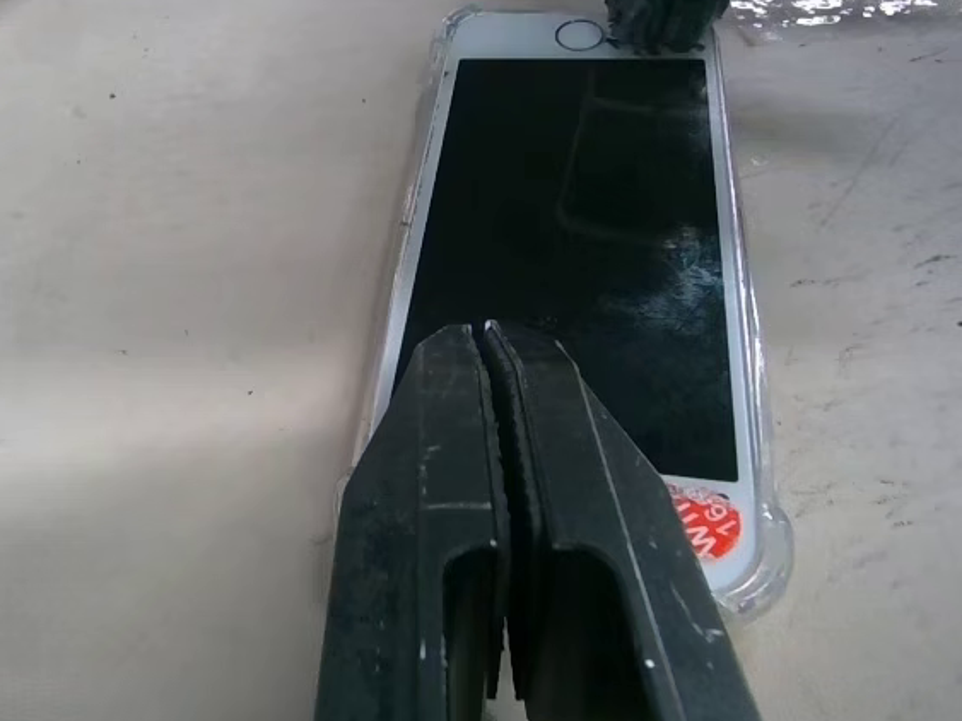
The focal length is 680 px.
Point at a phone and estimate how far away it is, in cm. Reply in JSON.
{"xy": [573, 197], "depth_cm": 12.7}
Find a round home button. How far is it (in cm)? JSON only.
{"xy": [580, 35], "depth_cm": 14.8}
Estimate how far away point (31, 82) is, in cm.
16.7
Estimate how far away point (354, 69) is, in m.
0.160
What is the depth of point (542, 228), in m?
0.125
